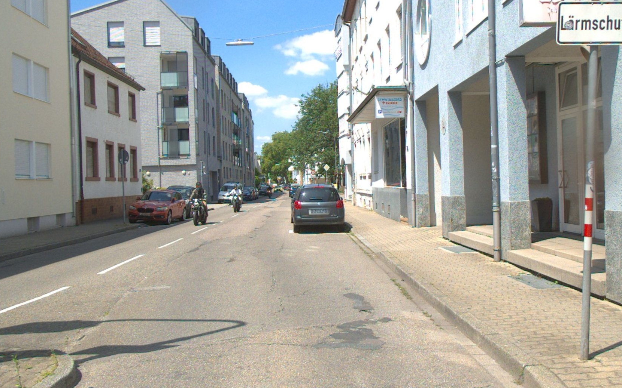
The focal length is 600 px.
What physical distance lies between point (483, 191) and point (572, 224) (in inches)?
284

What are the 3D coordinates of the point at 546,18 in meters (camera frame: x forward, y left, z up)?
(6.42, -2.55, 1.82)

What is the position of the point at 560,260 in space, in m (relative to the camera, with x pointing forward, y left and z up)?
(9.00, -3.76, -0.96)

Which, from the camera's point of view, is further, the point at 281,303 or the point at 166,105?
the point at 166,105

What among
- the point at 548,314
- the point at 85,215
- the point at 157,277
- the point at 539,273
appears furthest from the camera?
the point at 85,215

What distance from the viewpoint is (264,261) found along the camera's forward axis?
12.5 meters

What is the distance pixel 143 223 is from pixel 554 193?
63.5 ft

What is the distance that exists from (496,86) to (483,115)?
8168 mm

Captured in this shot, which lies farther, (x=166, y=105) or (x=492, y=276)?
(x=166, y=105)

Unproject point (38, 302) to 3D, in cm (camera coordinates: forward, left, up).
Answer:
(844, 372, -142)

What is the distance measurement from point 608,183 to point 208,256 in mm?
8909

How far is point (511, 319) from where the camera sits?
20.7 ft

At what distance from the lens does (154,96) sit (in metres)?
52.0

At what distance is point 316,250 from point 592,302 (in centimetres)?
817

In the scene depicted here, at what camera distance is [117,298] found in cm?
835

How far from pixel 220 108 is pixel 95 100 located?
135 ft

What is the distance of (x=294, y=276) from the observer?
34.5ft

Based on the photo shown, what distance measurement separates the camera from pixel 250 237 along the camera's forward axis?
60.9 feet

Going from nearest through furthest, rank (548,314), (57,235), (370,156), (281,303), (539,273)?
(548,314) → (281,303) → (539,273) → (57,235) → (370,156)

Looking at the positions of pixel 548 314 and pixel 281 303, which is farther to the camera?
pixel 281 303

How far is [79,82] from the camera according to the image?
25.7m

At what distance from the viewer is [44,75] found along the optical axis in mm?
23027

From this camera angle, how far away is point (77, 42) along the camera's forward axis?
29.4m
